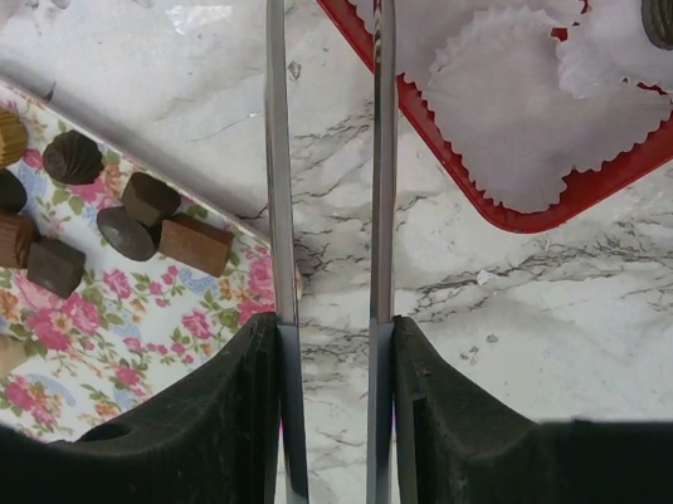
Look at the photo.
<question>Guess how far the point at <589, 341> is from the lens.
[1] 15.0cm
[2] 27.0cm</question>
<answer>2</answer>
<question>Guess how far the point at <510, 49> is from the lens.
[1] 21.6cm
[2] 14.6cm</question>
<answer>1</answer>
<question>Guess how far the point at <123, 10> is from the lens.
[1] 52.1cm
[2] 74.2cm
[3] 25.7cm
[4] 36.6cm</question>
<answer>3</answer>
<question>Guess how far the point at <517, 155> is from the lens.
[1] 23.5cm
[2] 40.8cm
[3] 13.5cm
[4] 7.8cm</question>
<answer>1</answer>
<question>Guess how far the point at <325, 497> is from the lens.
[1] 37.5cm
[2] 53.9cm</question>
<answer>1</answer>
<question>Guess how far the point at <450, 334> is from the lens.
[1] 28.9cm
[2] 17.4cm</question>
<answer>1</answer>
